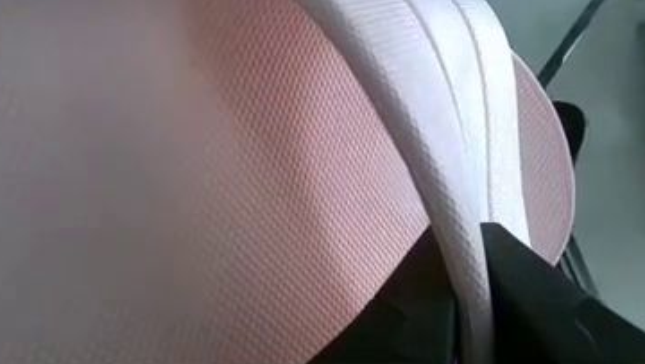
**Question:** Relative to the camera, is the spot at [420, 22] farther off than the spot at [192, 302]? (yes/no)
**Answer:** no

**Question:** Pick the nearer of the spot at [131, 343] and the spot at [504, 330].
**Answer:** spot at [504, 330]

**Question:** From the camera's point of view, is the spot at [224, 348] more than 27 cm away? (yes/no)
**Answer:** no

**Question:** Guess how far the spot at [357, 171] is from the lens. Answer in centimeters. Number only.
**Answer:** 14.5

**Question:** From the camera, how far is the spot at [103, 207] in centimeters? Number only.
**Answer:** 13.7

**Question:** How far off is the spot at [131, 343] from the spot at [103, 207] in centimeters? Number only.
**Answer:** 3.1

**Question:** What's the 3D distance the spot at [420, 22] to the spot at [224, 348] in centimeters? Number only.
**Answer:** 8.7

